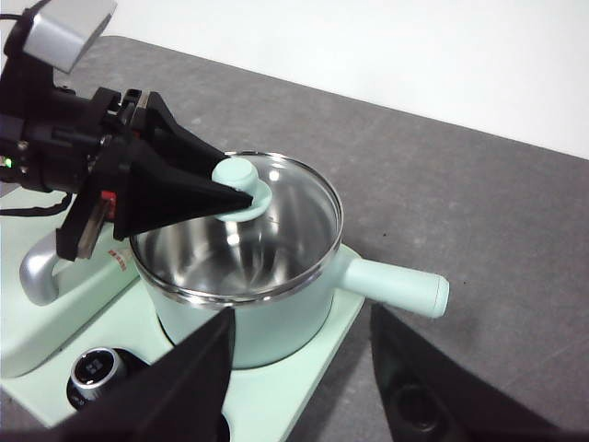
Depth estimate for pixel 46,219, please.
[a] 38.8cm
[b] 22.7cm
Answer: [a] 38.8cm
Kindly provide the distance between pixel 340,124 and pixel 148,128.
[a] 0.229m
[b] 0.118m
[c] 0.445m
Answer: [c] 0.445m
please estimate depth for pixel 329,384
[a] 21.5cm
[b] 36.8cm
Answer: [b] 36.8cm
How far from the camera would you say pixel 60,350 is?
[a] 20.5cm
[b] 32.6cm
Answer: [b] 32.6cm
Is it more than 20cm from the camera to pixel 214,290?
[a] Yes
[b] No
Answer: [a] Yes
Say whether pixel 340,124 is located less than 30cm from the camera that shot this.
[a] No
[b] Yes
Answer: [a] No
